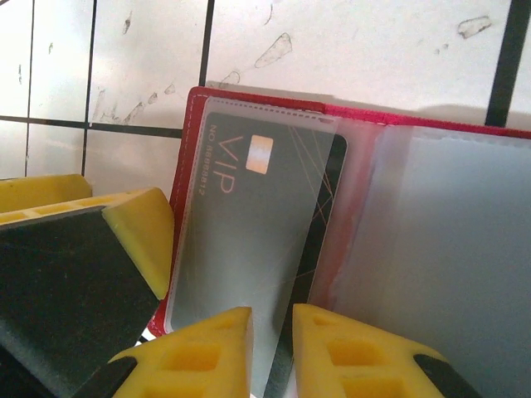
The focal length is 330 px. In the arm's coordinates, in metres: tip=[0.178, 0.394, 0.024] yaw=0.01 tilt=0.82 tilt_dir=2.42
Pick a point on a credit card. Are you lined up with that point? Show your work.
Credit card: pixel (250, 249)
Spot straight below the gripper: (282, 319)
Error right in the picture: about -0.012 m
Error up in the picture: about 0.020 m
Picture right, in the arm's axes = (cos(yaw), sin(yaw)) = (cos(0.01), sin(0.01)) = (1.000, 0.010)
Picture up, in the arm's axes = (-sin(yaw), cos(yaw)) = (-0.010, 1.000)
Move = error right * picture right + error up * picture up = -0.012 * (1.000, 0.010) + 0.020 * (-0.010, 1.000) = (-0.012, 0.020) m
Target = tip + move = (0.178, 0.394) + (-0.012, 0.020) = (0.166, 0.414) m
Distance to move = sqrt((-0.012)^2 + 0.020^2) = 0.023 m
Lined up (within 0.02 m)? 0.023 >= 0.02, so no
